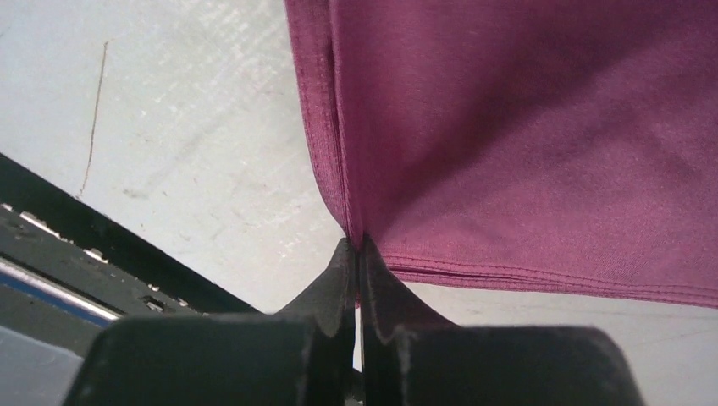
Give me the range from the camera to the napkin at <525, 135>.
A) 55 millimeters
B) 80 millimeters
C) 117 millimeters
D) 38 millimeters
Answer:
C) 117 millimeters
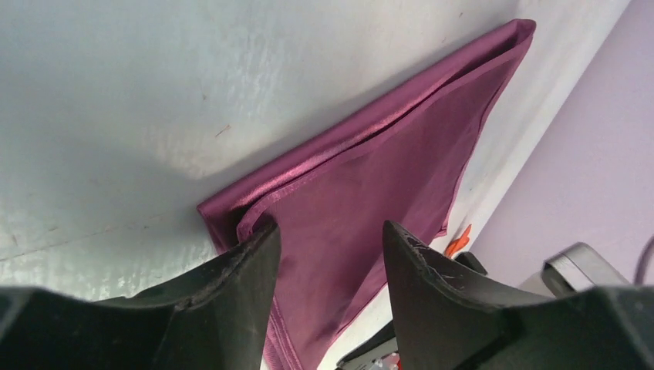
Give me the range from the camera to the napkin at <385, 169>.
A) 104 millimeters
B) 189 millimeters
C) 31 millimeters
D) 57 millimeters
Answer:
B) 189 millimeters
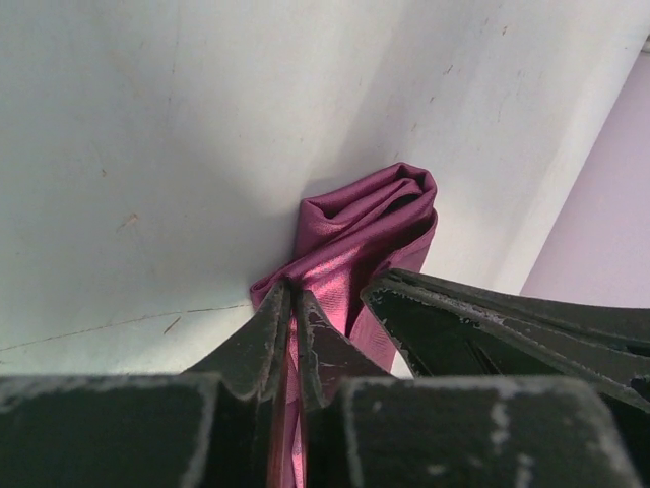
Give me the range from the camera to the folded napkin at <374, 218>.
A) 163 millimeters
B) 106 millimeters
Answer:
A) 163 millimeters
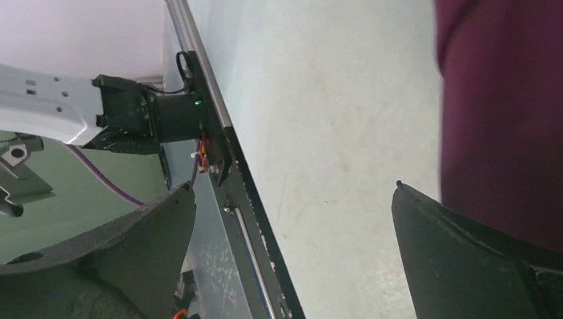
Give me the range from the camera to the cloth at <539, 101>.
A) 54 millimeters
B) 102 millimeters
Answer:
B) 102 millimeters
